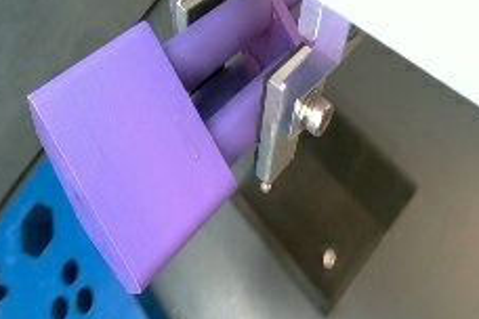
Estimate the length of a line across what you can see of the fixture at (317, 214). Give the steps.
Physical size ≈ 10.6 cm
Endpoints: (278, 254), (380, 152)
Size in pixels = √((380 − 278)² + (254 − 152)²) = 144 px
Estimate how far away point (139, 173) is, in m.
0.102
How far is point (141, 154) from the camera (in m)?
0.104
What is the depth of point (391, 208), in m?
0.270
